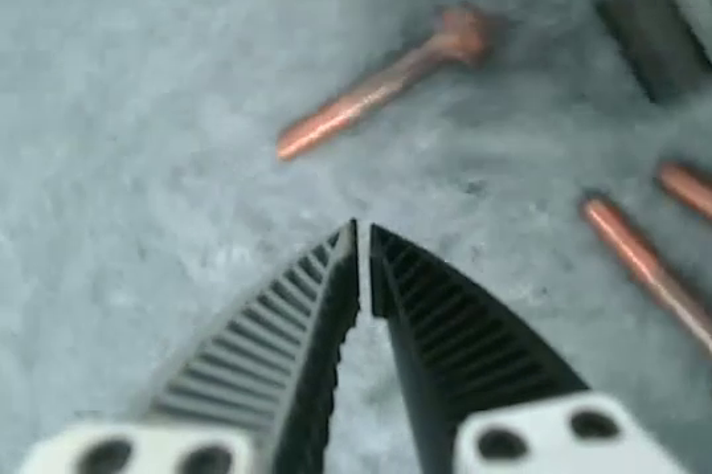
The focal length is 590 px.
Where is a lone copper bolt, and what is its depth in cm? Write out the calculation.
Pixel: (385, 82)
Endpoints: (285, 128), (490, 21)
Apparent size = sqrt((490 - 285)^2 + (128 - 21)^2) = 231 px
True size ≈ 7.3 cm
Depth = focal length * true size / apparent size = 590 * 7.3 / 231 = 18.6 cm
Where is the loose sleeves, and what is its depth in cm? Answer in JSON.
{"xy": [655, 43], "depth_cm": 15.9}
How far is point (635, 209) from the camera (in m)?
0.176
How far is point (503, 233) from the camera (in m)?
0.183
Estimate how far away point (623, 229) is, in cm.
17.1
